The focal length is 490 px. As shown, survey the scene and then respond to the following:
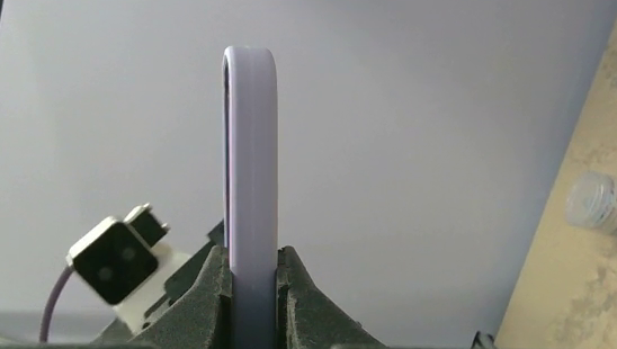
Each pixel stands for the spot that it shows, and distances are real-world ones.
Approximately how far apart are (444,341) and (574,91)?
16.17 inches

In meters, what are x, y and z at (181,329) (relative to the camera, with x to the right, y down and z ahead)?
(-0.022, 0.027, 0.081)

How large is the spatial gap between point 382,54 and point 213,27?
0.26 metres

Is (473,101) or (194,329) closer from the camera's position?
(194,329)

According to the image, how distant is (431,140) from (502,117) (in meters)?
0.10

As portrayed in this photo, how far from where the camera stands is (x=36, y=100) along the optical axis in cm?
78.5

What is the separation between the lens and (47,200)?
79.8 centimetres

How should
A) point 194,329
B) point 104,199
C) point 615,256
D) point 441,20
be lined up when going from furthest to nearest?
1. point 104,199
2. point 441,20
3. point 615,256
4. point 194,329

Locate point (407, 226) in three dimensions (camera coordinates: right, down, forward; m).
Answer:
(0.148, 0.081, 0.760)

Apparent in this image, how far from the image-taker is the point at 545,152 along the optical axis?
0.74 m

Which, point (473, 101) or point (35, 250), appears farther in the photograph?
point (35, 250)

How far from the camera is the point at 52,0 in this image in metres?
0.77

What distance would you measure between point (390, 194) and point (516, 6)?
1.032 feet

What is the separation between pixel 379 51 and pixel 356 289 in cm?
36.4

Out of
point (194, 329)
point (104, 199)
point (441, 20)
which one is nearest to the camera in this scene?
point (194, 329)

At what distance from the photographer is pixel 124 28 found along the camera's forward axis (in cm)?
76.7

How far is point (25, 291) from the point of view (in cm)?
81.6

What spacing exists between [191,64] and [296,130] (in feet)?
0.64

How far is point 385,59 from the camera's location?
0.74 m

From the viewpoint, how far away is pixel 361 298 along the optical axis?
773 mm

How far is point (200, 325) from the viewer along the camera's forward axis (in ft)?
0.27

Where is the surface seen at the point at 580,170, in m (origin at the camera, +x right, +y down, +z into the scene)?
(0.341, -0.004, 0.651)
